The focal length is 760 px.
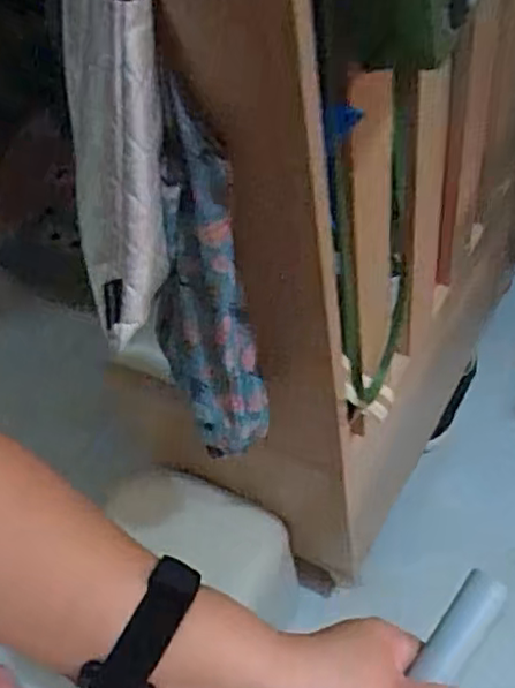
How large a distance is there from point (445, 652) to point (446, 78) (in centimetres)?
60.6

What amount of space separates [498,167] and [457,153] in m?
0.21

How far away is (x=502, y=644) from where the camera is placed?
1.31 metres

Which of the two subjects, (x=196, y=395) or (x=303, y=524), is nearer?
(x=196, y=395)

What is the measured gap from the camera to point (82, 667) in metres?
0.35

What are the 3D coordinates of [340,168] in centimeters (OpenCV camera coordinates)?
(6.6, -13.9, 60.5)

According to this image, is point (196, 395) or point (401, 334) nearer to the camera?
point (196, 395)

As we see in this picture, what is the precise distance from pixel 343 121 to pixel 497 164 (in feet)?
2.11

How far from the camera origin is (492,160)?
107.4 centimetres

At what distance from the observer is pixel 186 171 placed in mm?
550

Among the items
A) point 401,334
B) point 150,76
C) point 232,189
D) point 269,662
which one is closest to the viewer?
point 269,662

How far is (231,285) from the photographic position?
0.61 m

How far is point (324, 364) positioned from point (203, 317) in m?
0.14

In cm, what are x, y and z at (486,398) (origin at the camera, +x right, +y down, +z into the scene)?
(46.0, 10.8, 152.1)

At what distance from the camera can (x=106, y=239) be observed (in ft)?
1.89

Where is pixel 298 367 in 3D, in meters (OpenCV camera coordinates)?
(0.041, 0.022, 0.742)

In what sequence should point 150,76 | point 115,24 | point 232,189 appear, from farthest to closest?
point 232,189 > point 150,76 > point 115,24

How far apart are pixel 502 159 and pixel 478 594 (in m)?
0.86

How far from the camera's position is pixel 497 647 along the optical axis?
1314 millimetres

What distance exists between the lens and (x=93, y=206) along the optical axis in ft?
1.86

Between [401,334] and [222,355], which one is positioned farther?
[401,334]

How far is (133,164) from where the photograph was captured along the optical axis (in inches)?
19.71

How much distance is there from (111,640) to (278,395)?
1.493ft
